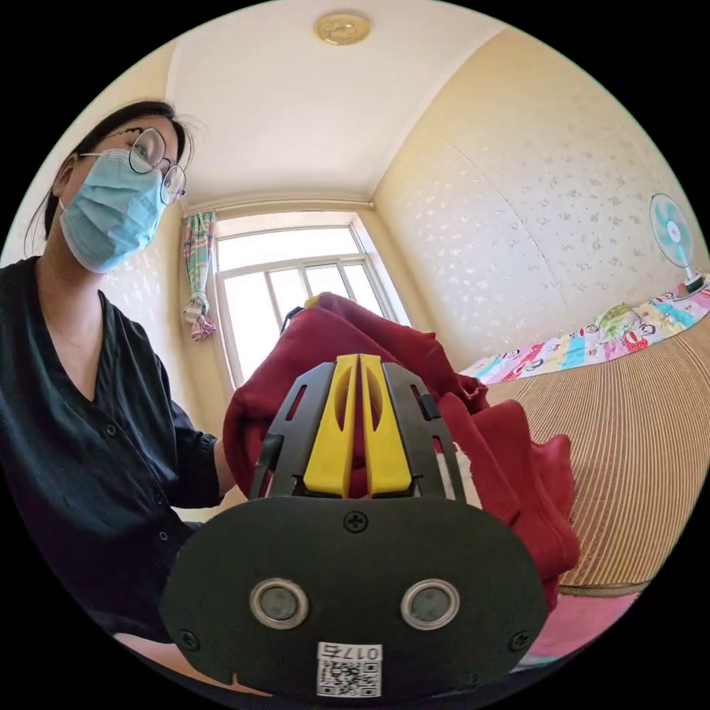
- Need depth of the spot at pixel (x=477, y=305) from the camera. Use meters. Digits only.
= 1.90
- Need depth of the spot at pixel (x=342, y=228) from the camera. Use meters. Digits only.
= 2.79
- Need depth of the spot at pixel (x=481, y=211) from the camera. Use meters. Digits only.
= 1.45
- Need depth of the spot at pixel (x=516, y=232) from the camera. Use meters. Digits only.
= 1.26
